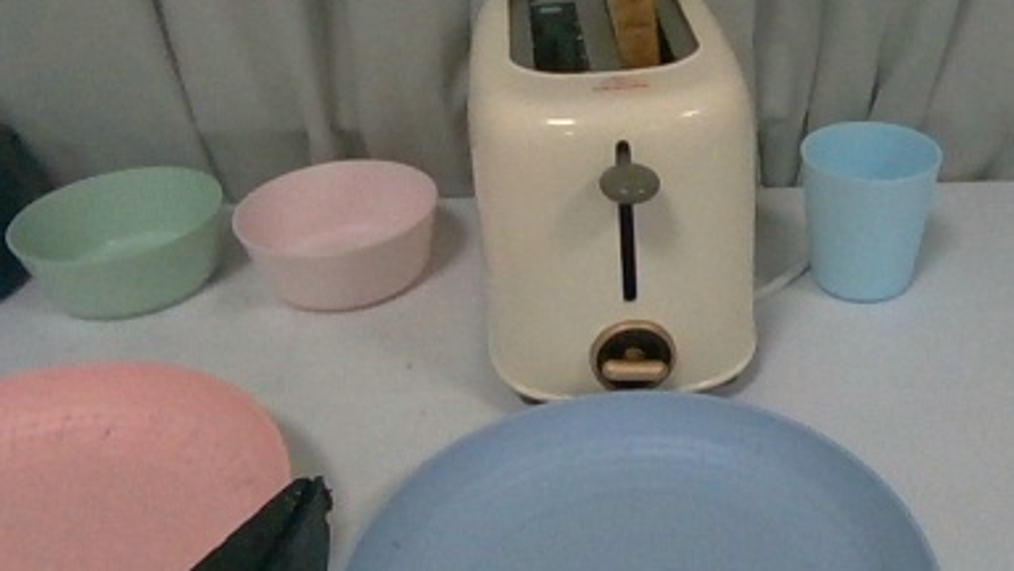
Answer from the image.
Where would you grab the blue cup at (859, 260), its right or left side, to pull it in toward the middle of the image? left
Which edge of the image, right or left, should be trimmed inward to remove the cream toaster at (613, 170) while keeping the blue cup at (859, 260)? left
